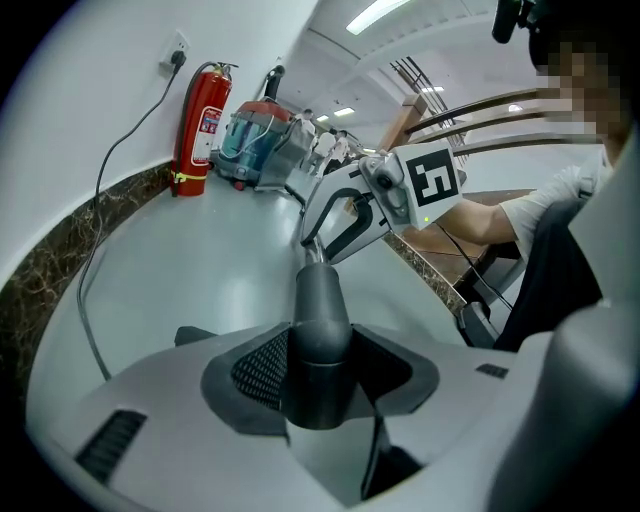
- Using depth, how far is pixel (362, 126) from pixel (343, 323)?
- 6.027 meters
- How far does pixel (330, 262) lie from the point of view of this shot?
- 0.195 meters
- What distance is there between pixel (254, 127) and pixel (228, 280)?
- 0.715 meters
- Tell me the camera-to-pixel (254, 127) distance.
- 0.555 meters
